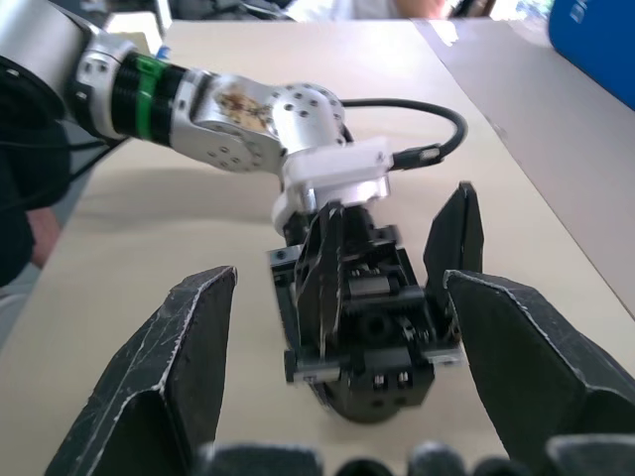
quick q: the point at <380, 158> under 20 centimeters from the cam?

yes

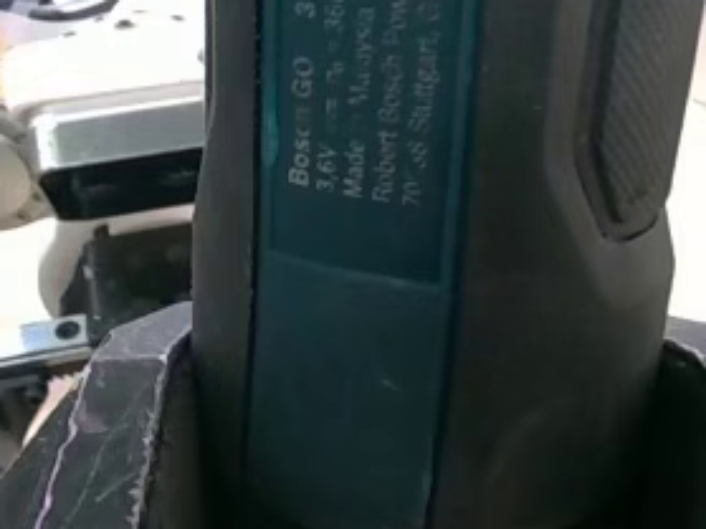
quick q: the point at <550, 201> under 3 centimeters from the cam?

no

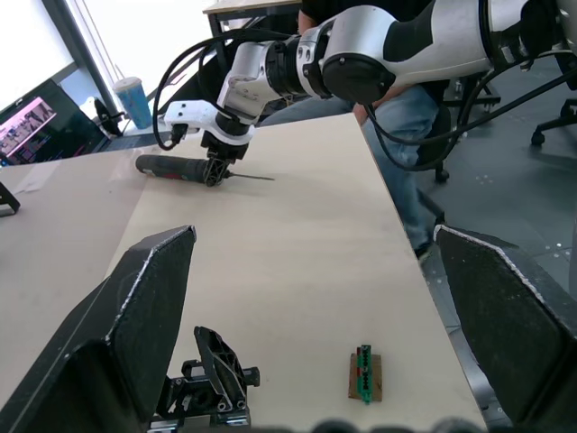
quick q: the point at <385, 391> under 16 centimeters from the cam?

no

